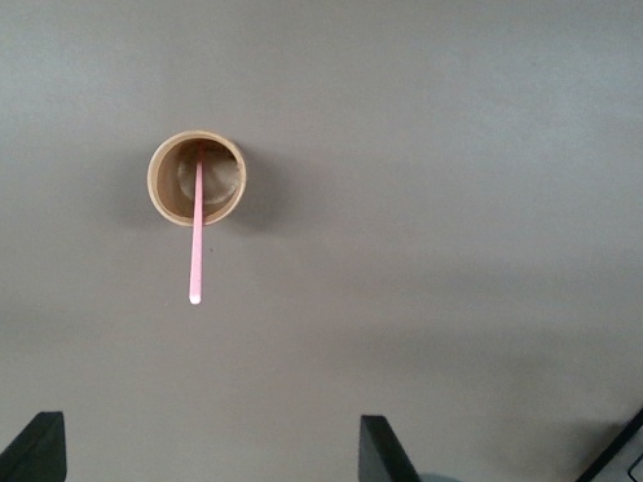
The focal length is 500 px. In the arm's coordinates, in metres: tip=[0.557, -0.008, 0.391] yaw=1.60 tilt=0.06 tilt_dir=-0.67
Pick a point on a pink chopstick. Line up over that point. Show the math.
Pink chopstick: at (199, 171)
Spot straight below the gripper: (249, 243)
Gap right in the image: about -0.046 m
Gap up in the image: about 0.079 m
Image right, in the arm's axes = (cos(yaw), sin(yaw)) = (cos(1.60), sin(1.60)) = (-0.029, 1.000)
Image up, in the arm's axes = (-sin(yaw), cos(yaw)) = (-1.000, -0.029)
Move = gap right * image right + gap up * image up = -0.046 * (-0.029, 1.000) + 0.079 * (-1.000, -0.029) = (-0.078, -0.048) m
Goal = tip + move = (0.557, -0.008) + (-0.078, -0.048) = (0.479, -0.056) m
Length of the move = sqrt((-0.078)^2 + (-0.048)^2) = 0.092 m
Lined up already (within 0.02 m)? 0.092 >= 0.02, so no
